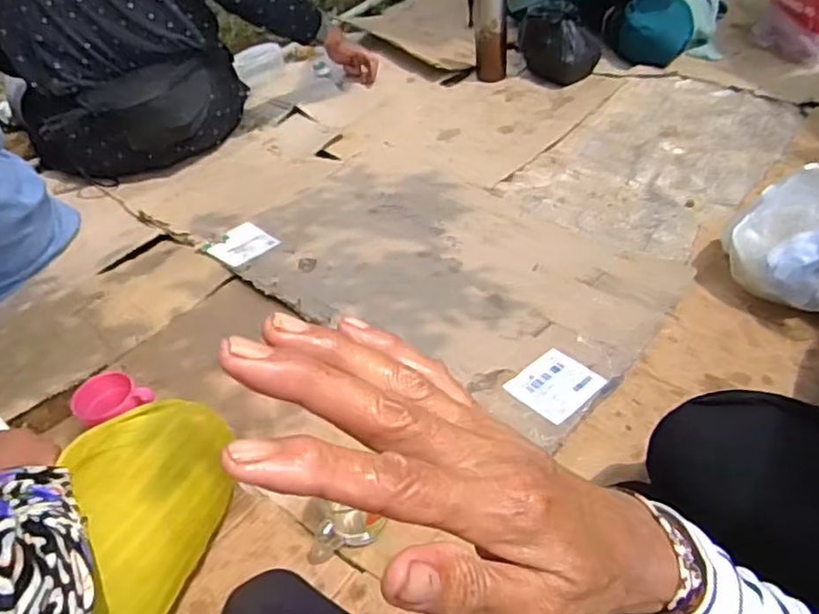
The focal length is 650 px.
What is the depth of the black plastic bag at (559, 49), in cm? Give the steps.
Edge pixels: (560, 0), (560, 86)
True size: about 21.9 cm
Apparent size = 86 - 0 = 86 px
Distance from the camera = focal length * true size / apparent size = 650 * 21.9 / 86 = 165.5 cm
